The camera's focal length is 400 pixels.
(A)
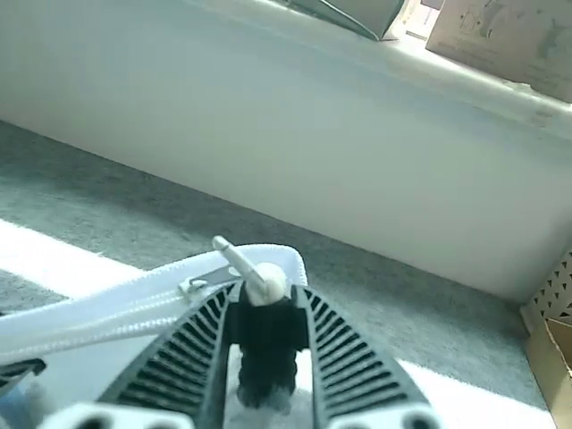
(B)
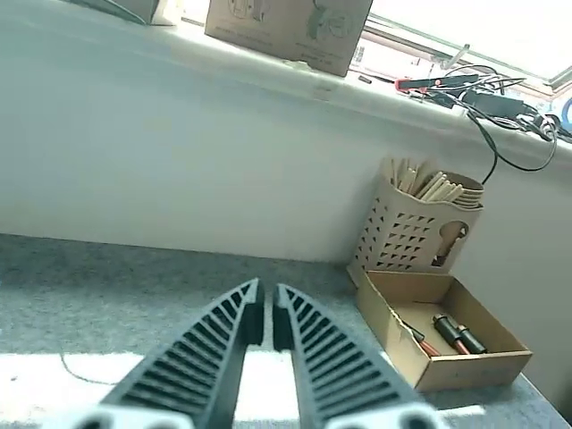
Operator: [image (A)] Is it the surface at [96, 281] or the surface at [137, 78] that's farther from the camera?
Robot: The surface at [137, 78]
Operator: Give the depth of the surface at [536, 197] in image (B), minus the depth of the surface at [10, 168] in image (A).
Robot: 8.6 cm
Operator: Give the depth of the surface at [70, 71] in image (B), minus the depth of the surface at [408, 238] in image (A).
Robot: -14.6 cm
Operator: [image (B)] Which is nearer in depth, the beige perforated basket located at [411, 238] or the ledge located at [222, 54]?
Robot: The ledge
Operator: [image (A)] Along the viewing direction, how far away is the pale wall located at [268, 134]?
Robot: ~52.0 cm
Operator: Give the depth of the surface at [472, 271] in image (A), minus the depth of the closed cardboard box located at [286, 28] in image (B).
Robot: 8.3 cm
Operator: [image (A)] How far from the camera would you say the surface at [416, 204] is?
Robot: ~52.4 cm
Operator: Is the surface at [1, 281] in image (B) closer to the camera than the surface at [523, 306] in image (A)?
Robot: Yes
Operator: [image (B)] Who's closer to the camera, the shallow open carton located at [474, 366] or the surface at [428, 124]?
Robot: The shallow open carton located at [474, 366]
